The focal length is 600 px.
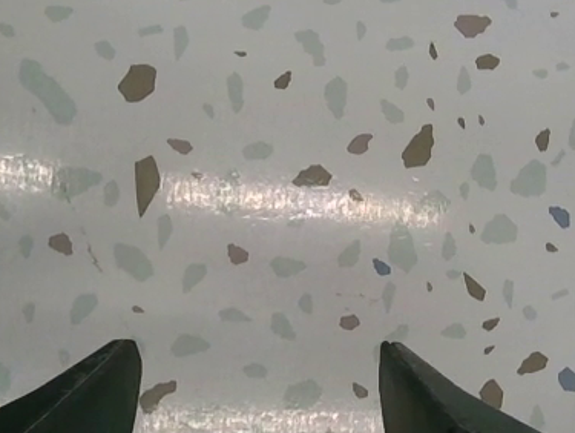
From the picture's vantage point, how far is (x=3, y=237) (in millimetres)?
257

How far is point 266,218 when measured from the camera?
0.938 ft

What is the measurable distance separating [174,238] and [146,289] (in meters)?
0.03

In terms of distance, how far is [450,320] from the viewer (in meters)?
0.31

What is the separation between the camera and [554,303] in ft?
1.07

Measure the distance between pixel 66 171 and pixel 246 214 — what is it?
82mm

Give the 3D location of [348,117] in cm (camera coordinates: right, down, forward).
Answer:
(3.0, -4.8, 29.7)

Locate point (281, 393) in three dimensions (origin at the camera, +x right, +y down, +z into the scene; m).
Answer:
(-0.003, 0.086, 0.286)

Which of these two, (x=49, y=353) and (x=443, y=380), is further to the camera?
(x=49, y=353)

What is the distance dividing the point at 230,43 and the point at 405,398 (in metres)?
0.21

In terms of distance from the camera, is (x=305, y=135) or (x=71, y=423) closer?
(x=71, y=423)

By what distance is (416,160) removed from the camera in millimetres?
306

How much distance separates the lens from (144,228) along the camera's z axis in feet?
0.89

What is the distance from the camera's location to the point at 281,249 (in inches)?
11.32

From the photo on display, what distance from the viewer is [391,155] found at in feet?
0.99

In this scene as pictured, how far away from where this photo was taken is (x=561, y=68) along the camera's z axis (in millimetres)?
328

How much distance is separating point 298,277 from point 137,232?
0.258ft

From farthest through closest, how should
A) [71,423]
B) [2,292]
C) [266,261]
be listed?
[266,261] > [2,292] > [71,423]

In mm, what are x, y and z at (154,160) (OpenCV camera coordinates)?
(-60, -25, 273)

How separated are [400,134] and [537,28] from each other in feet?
0.33

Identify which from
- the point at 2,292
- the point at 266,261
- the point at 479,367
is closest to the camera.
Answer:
the point at 2,292

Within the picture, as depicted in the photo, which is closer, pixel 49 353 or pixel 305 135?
pixel 49 353

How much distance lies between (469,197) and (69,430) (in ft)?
0.84
